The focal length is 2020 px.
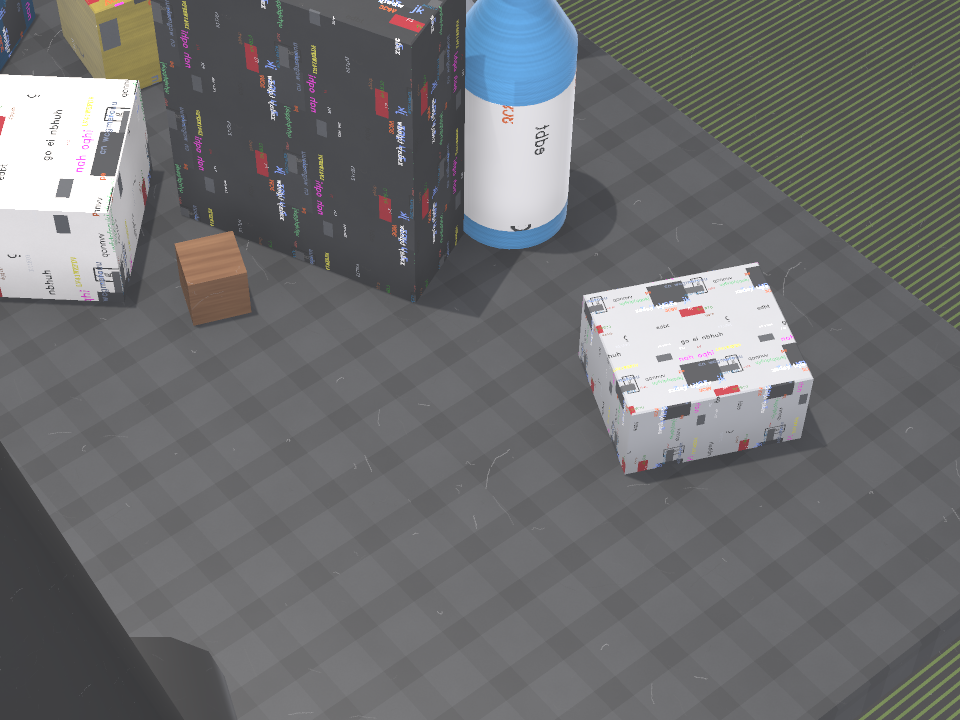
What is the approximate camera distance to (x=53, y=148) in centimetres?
111.3

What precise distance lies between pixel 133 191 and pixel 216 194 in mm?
47

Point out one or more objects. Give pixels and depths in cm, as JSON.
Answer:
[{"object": "cube", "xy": [213, 278], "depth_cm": 110.6}]

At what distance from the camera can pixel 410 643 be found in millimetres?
996

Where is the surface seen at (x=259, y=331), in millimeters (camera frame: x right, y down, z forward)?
(-123, -16, 1126)

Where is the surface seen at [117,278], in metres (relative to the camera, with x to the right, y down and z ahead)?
(-0.201, -0.045, 1.122)

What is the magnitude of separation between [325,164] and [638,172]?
21.6cm

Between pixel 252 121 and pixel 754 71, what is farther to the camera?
pixel 754 71

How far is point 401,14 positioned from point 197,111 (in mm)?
157

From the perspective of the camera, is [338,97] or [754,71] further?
[754,71]

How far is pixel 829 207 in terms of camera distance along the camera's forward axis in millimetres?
2253

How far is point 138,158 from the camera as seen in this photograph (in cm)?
115.9

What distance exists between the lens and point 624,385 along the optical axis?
1.038 metres

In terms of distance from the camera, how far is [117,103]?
113.7cm

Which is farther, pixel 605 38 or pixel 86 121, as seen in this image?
pixel 605 38

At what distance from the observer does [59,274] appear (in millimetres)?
1122

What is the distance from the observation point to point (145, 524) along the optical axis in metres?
1.040
